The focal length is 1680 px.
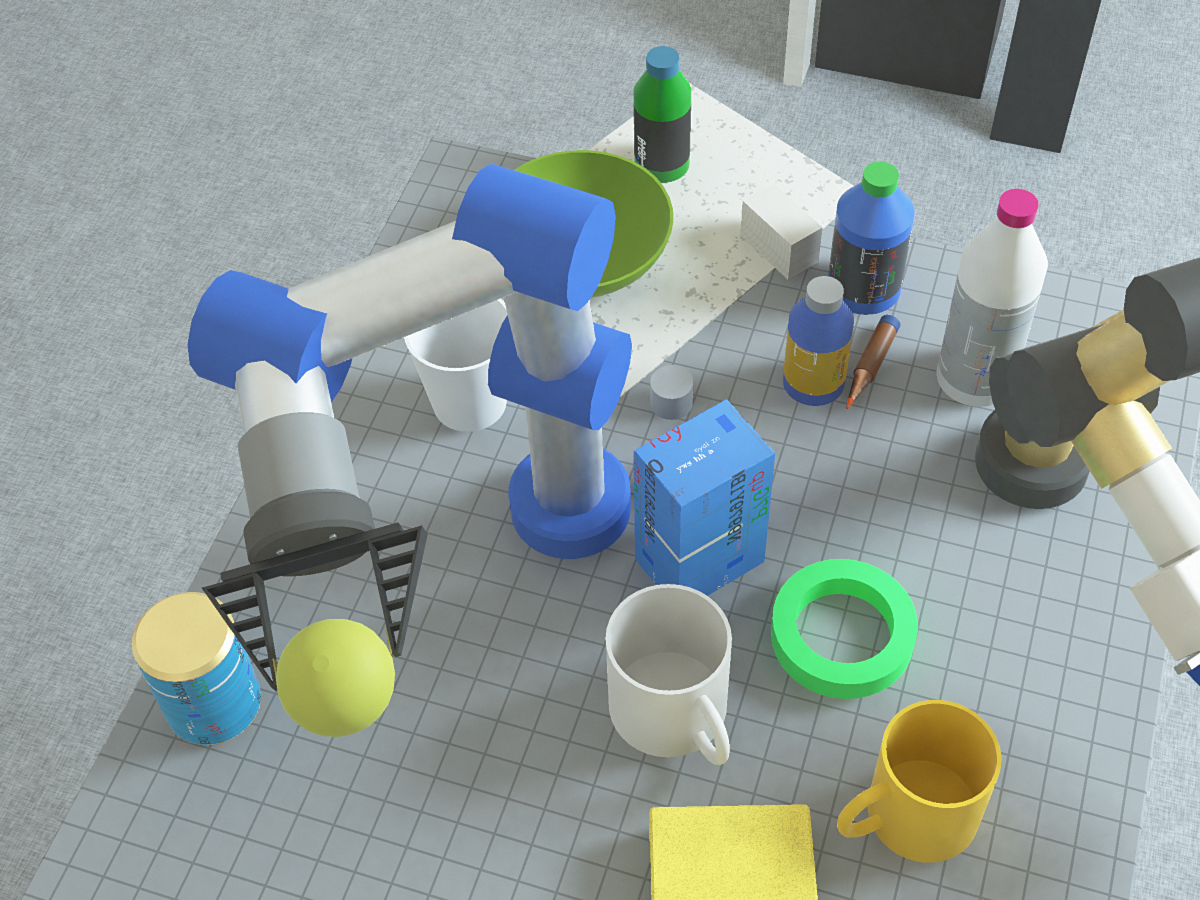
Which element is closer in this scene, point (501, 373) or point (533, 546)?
point (501, 373)

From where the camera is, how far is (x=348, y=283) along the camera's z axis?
108.3cm

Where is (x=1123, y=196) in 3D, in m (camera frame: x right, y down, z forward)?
(0.879, -0.426, 2.816)

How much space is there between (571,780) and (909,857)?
25.3 cm

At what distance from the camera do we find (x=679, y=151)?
1587 millimetres

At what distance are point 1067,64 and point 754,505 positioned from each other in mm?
1718

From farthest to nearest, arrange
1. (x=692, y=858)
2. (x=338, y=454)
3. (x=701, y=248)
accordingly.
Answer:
(x=701, y=248) > (x=692, y=858) > (x=338, y=454)

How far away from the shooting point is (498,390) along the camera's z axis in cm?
123.0

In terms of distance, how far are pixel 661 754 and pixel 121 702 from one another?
1.26m

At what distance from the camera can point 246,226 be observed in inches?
111.30

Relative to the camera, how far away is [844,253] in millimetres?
1464

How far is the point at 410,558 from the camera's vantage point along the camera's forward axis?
1.04 meters

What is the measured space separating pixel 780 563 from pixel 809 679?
0.12m

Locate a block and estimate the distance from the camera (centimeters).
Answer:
(781, 231), 150.9 centimeters

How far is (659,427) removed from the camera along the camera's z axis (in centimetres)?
144.4

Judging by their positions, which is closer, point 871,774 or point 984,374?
point 871,774

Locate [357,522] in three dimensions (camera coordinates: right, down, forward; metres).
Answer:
(-0.150, 0.045, 1.036)

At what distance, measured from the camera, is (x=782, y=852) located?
1173 millimetres
